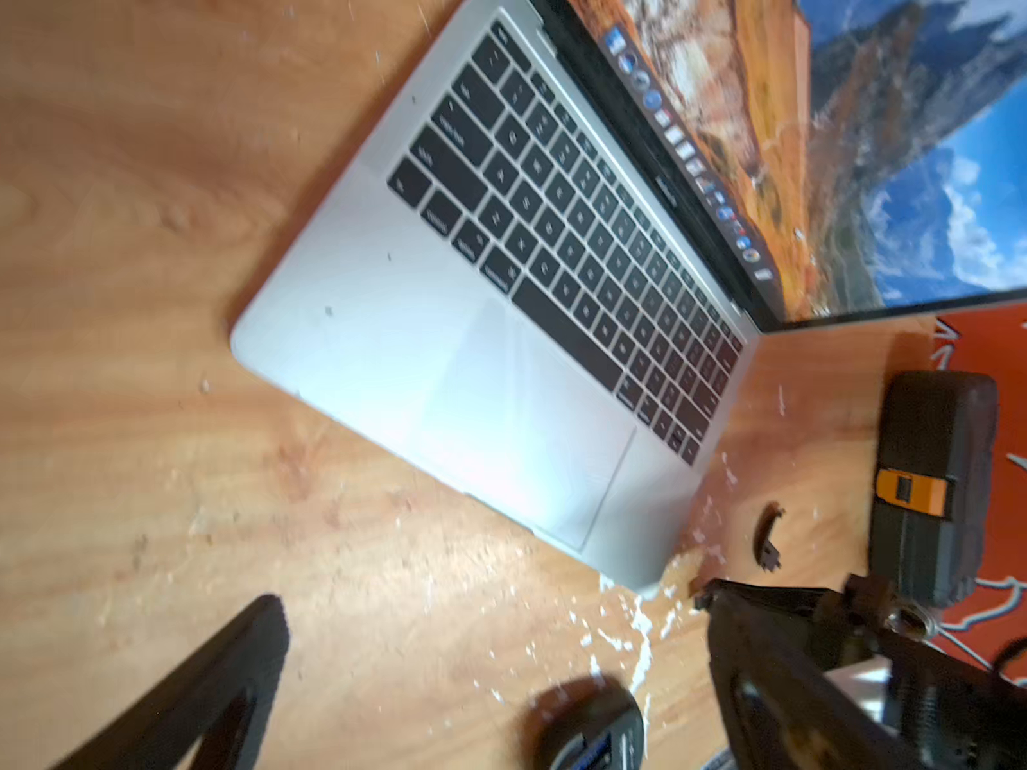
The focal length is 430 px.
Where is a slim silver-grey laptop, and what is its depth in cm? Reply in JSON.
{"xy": [606, 199], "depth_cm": 25.6}
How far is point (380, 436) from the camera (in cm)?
20.0
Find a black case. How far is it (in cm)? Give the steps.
Position in the image: (940, 407)
Edge pixels: (920, 602), (944, 371)
Size in the image = √((944 − 920)² + (602 − 371)²) = 232 px
Actual size ≈ 24.1 cm
Depth = focal length × actual size ÷ size in the image = 430 × 24.1 ÷ 232 = 44.7 cm
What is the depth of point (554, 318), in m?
0.244
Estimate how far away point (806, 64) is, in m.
0.195
